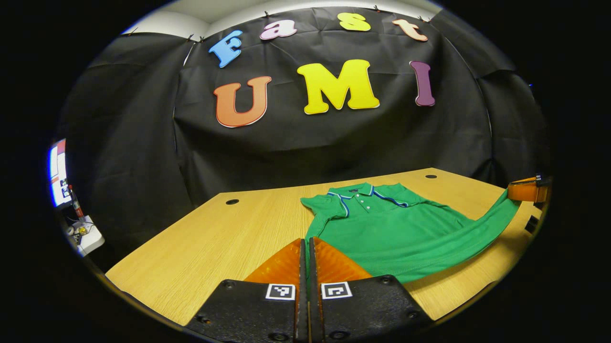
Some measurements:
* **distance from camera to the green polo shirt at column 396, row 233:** 9.4 in.
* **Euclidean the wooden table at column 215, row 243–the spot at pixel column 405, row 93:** 37.6 in.
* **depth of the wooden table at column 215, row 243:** 10.5 in.
